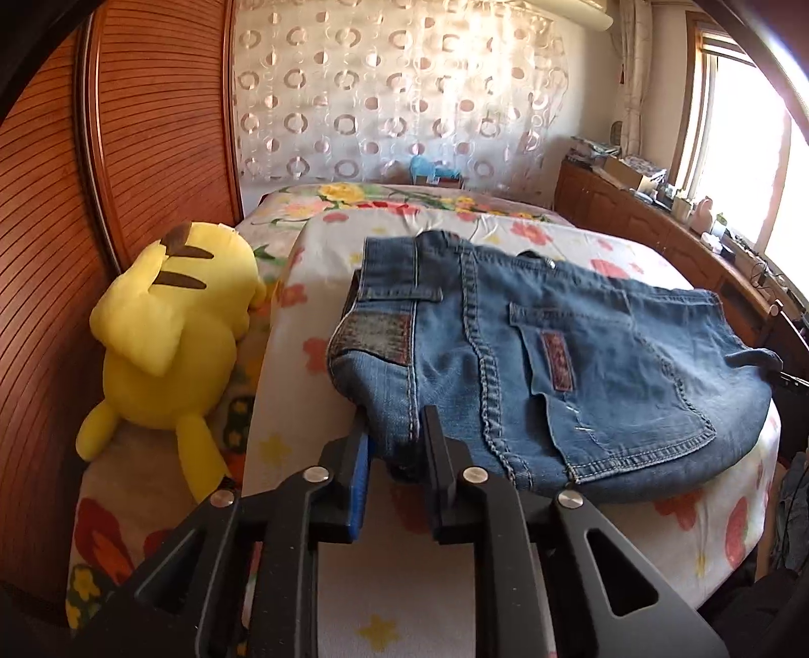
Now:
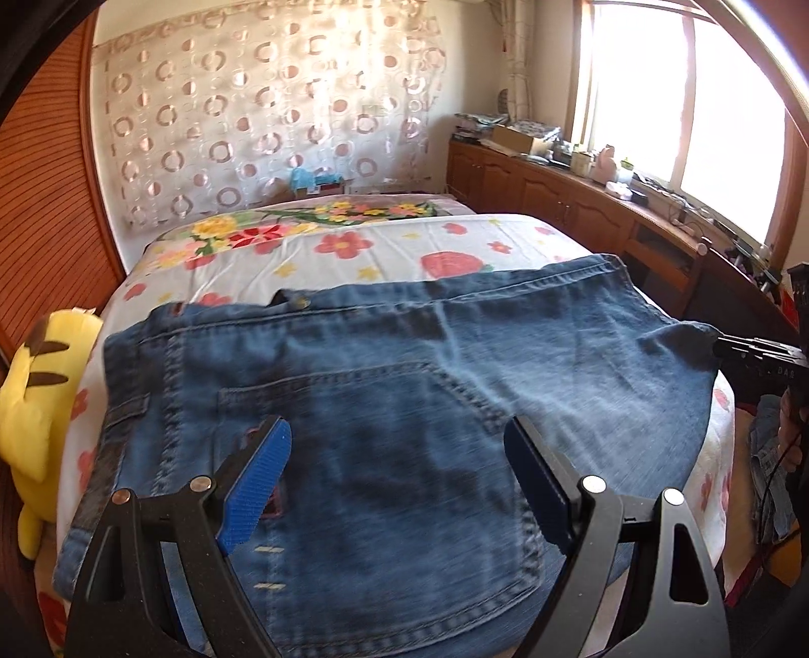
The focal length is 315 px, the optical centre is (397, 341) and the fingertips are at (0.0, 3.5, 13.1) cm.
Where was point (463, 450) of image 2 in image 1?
[655, 377]
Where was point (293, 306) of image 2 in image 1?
[546, 264]
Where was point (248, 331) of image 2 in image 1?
[520, 270]
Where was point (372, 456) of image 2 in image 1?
[615, 368]
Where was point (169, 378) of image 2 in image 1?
[467, 282]
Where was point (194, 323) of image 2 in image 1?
[478, 251]
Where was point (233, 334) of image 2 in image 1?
[511, 268]
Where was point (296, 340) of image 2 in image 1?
[550, 287]
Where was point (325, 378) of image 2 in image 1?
[582, 315]
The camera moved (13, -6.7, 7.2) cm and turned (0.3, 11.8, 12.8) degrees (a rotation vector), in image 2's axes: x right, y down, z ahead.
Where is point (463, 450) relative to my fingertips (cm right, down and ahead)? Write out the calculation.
Same point in image 1: (655, 377)
Lens distortion: too large to triangulate
Depth ≈ 15.0 cm
Right of the camera ≈ 3.4 cm
Down from the camera ≈ 5.5 cm
From the fingertips = (right, down, depth) - fingertips = (3.4, 5.5, 15.0) - (0.0, 3.5, 13.1) = (3.4, 2.0, 1.9) cm
Between the fingers? no
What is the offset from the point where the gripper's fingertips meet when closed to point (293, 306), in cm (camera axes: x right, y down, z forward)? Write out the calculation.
Same point in image 1: (546, 264)
Lens distortion: too large to triangulate
Depth ≈ 20.5 cm
Right of the camera ≈ -7.1 cm
Down from the camera ≈ -2.4 cm
From the fingertips = (right, down, depth) - fingertips = (-7.1, -2.4, 20.5) - (0.0, 3.5, 13.1) = (-7.1, -5.9, 7.4) cm
Between the fingers? no
